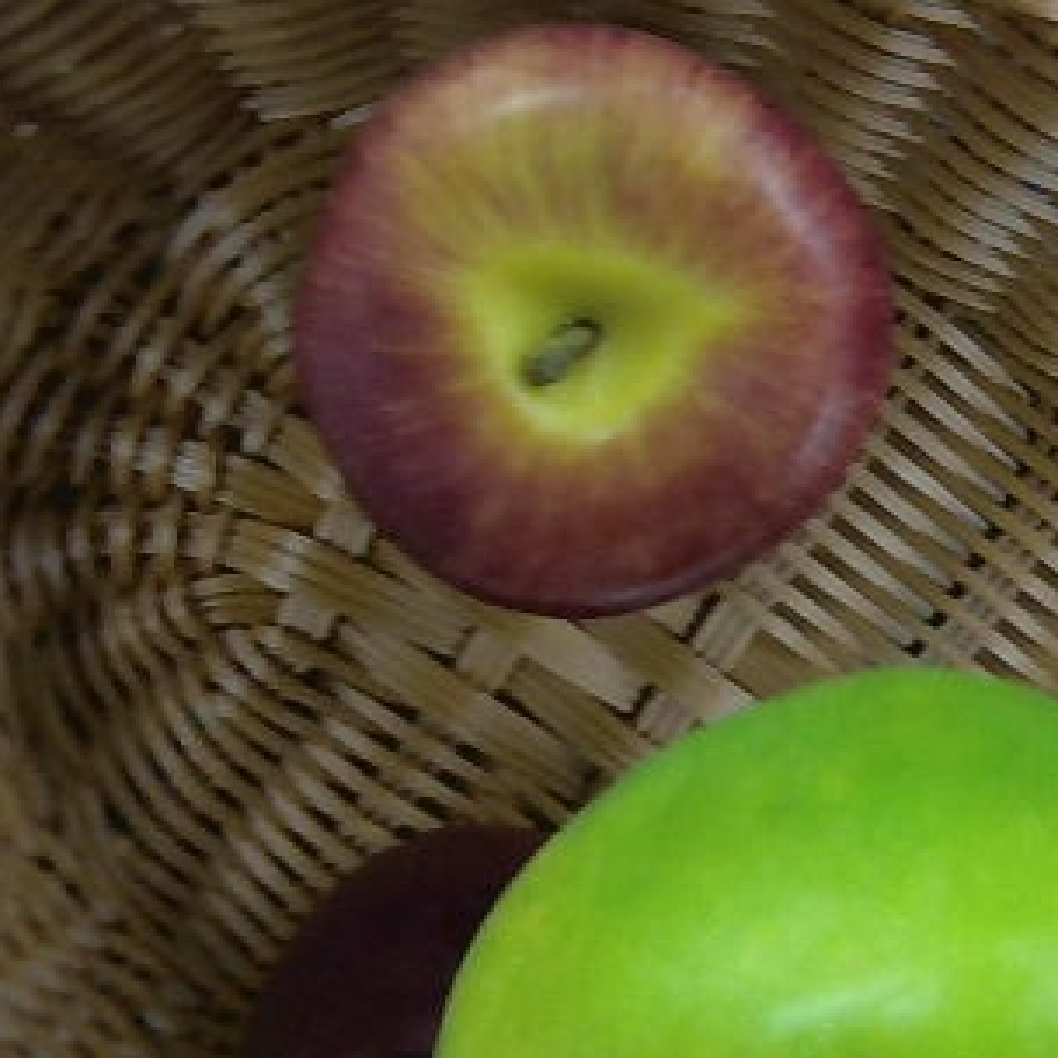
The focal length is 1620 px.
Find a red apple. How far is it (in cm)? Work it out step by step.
Location: (596, 332)
Endpoints: (400, 87), (767, 547)
Size in the image = sqrt((767 - 400)^2 + (547 - 87)^2) = 588 px
True size ≈ 6.9 cm
Distance from the camera = focal length * true size / size in the image = 1620 * 6.9 / 588 = 19.0 cm
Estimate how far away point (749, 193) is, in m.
0.187
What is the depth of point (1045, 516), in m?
0.267
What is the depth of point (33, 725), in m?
0.257
